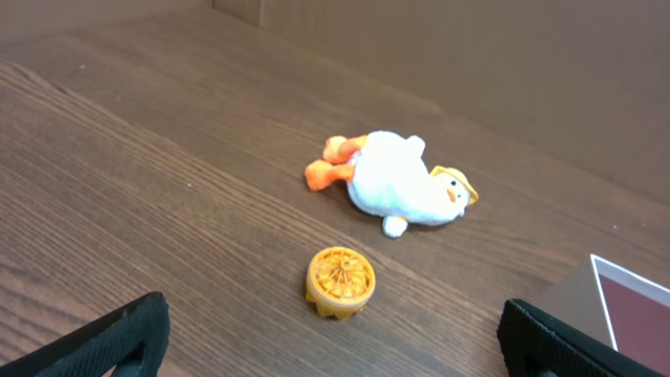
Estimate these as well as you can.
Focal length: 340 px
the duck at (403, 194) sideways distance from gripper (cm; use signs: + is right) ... 6
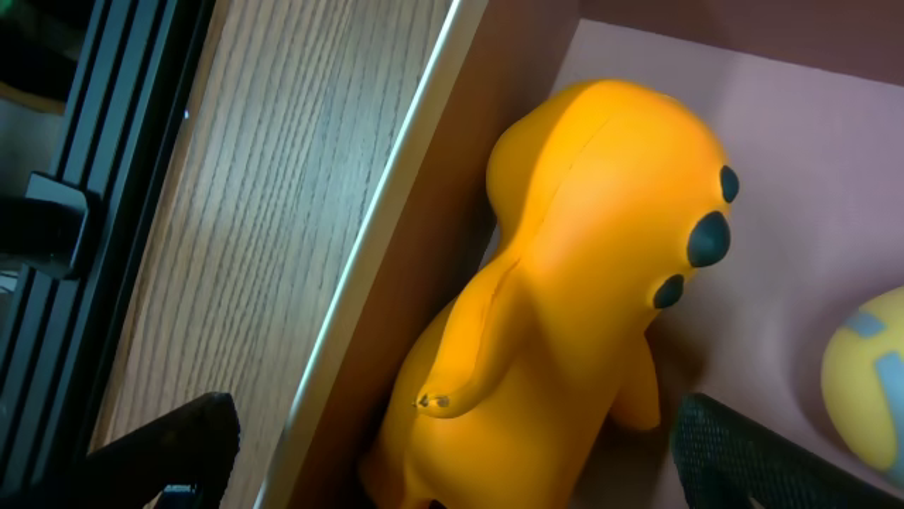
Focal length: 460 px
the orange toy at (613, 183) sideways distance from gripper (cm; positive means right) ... 4
